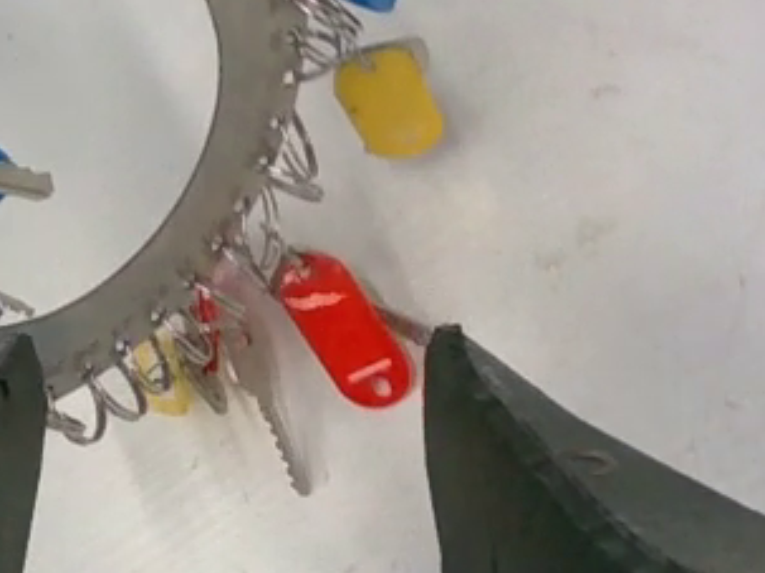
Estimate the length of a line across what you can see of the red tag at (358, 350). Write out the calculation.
Physical size: about 5.1 cm
Opposite edges: (295, 255), (393, 402)
Size in the image = sqrt((393 - 295)^2 + (402 - 255)^2) = 177 px
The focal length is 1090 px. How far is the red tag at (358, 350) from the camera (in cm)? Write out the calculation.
Distance from the camera = focal length * physical size / size in the image = 1090 * 5.1 / 177 = 31.4 cm
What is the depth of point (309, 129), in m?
0.348
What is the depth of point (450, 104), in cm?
32.9
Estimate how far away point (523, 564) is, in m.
0.095
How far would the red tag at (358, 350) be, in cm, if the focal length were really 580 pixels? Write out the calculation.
Distance from the camera = focal length * physical size / size in the image = 580 * 5.1 / 177 = 16.7 cm
